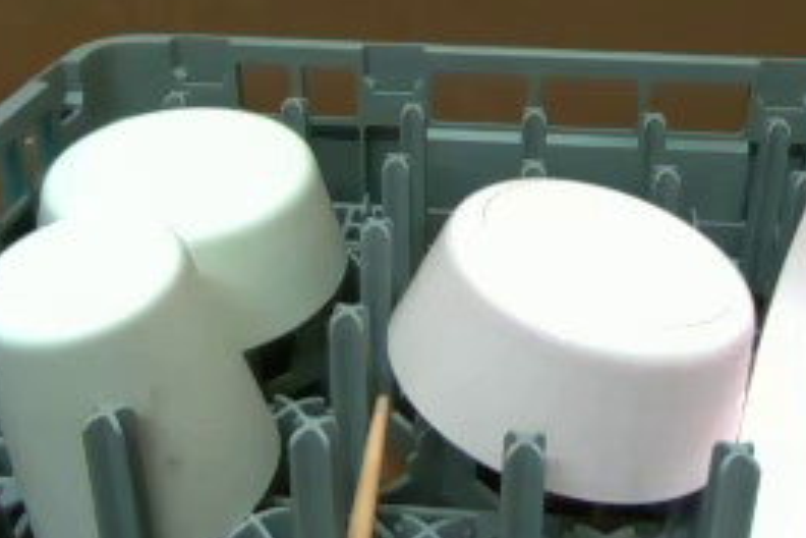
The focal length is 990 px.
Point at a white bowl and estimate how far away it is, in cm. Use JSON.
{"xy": [575, 310], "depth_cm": 27.7}
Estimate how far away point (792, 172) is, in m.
0.46
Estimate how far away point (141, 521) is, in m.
0.27
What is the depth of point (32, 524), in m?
0.28
